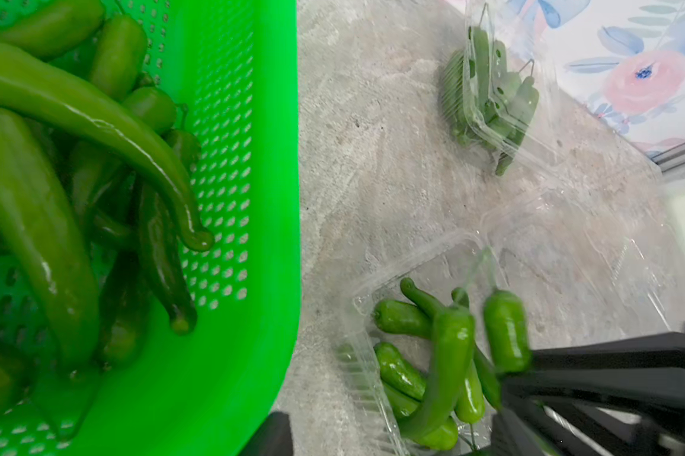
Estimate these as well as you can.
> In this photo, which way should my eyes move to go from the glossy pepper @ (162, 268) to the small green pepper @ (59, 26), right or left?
left
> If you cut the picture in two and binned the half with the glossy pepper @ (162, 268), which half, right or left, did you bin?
left
